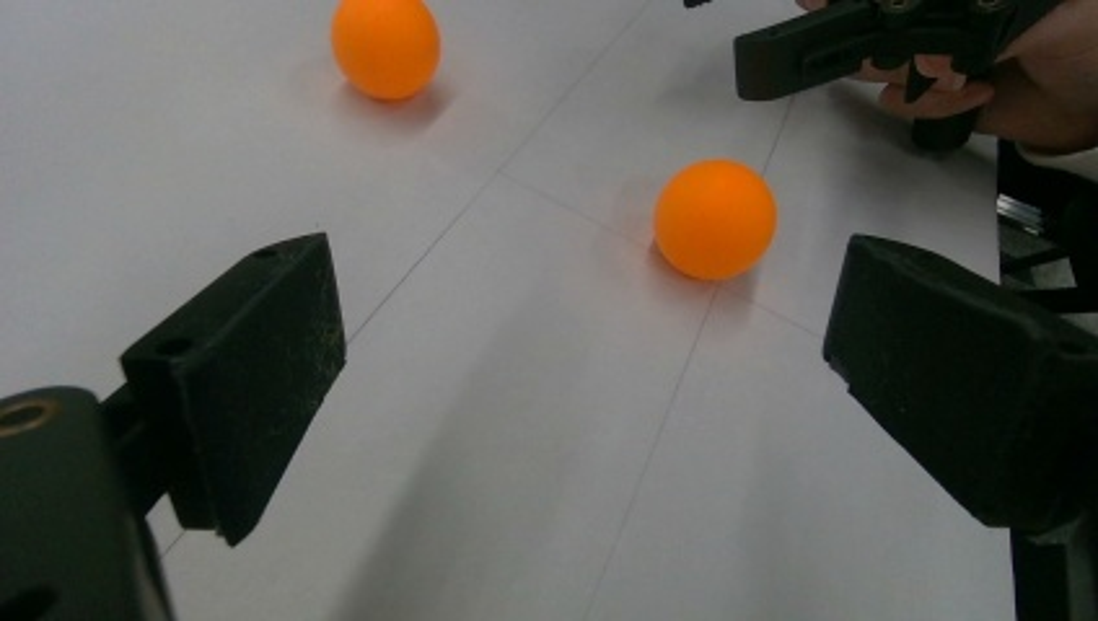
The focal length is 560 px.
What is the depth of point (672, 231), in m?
0.18
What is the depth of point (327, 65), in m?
0.23
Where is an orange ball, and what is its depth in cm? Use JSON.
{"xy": [716, 208], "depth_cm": 17.5}
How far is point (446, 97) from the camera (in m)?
0.23
